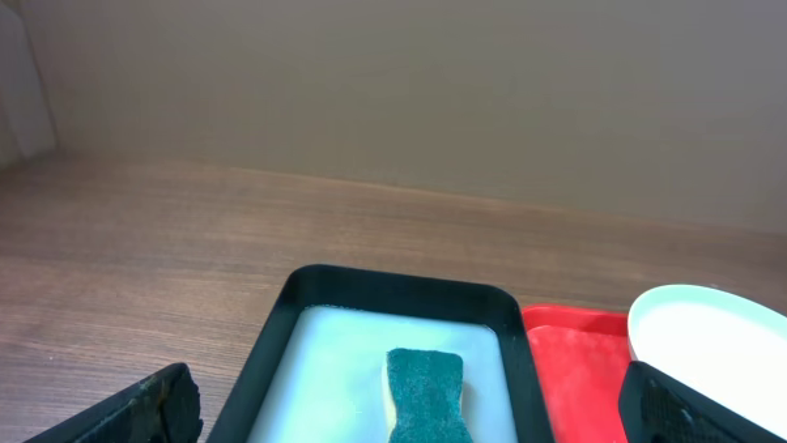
[INFO] required lateral move for the white plate seen at <710, 337>: right
[INFO] fingertip-to-red tray seen at <575, 335> lateral offset: right by 14.7cm
